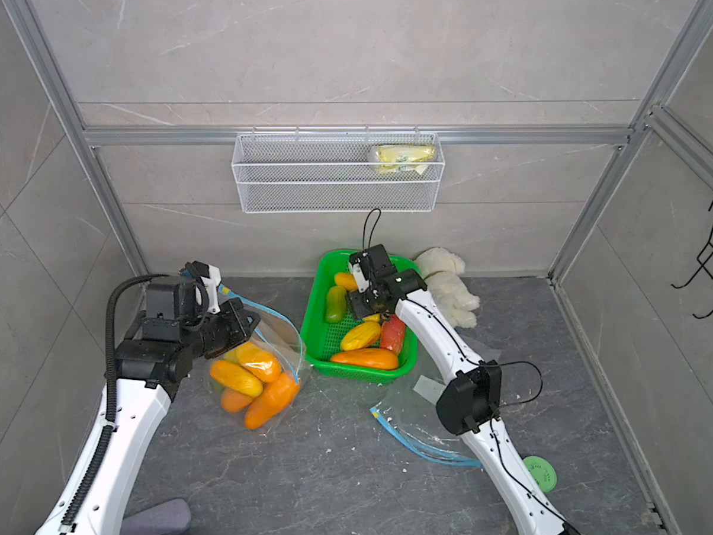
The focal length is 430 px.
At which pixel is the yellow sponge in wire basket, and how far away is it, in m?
(389, 157), 0.869 m
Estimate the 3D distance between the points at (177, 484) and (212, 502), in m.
0.082
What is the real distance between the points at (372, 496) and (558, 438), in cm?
42.4
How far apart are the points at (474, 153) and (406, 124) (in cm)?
18.1
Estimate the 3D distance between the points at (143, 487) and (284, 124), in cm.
80.3
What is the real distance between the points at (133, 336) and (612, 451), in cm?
95.6
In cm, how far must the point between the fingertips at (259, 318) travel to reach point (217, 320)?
11.5
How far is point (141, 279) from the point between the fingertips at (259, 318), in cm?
21.6
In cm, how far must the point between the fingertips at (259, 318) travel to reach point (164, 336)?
21.9
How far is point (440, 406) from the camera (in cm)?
75.9
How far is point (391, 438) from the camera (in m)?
0.901
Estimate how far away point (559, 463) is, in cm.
89.4
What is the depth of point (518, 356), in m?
1.068
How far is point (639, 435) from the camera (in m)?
0.968
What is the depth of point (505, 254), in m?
1.202
